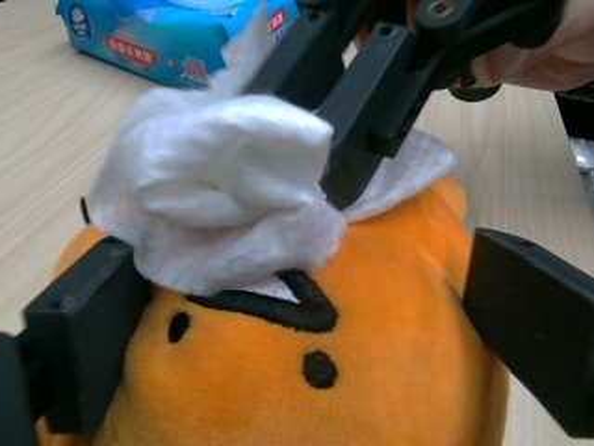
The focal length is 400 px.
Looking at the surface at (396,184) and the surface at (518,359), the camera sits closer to the surface at (518,359).
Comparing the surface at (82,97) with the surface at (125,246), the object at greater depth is the surface at (82,97).
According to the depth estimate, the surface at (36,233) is 20.2 cm from the camera.
